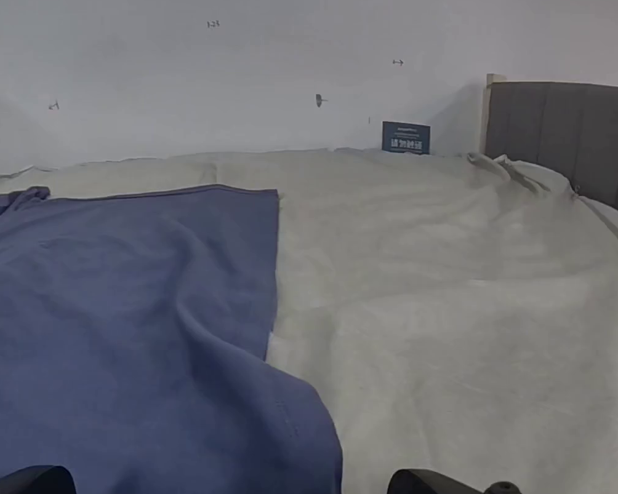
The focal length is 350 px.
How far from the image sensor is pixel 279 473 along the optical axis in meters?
0.138

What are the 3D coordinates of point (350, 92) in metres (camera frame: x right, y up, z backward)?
(0.157, 0.526, -1.139)

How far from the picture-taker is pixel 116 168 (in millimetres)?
856

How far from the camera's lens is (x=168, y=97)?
108.6cm

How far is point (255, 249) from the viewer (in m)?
0.325

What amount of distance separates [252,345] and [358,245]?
19.3cm

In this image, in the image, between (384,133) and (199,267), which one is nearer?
(199,267)

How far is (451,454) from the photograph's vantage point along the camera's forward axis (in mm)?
136

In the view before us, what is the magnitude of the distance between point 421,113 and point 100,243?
3.800 ft

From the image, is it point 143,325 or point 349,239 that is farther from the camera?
point 349,239

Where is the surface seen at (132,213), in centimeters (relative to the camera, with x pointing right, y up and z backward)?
(-21.3, 4.7, -39.1)

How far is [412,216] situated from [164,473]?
40.4 cm

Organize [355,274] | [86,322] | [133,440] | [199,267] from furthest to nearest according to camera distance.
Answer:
1. [355,274]
2. [199,267]
3. [86,322]
4. [133,440]

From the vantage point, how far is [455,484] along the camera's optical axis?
90 mm

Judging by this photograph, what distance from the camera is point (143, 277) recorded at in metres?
0.262

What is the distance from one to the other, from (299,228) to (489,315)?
22.1cm

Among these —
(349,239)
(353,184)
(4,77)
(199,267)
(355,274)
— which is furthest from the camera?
(4,77)

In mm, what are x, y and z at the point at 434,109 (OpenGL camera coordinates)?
(459, 496, -1170)

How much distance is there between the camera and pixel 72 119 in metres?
1.065

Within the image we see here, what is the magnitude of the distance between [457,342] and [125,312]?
22.5 cm

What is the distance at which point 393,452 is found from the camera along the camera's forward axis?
0.450 ft

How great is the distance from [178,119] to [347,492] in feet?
4.024

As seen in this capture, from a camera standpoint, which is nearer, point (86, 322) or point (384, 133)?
point (86, 322)
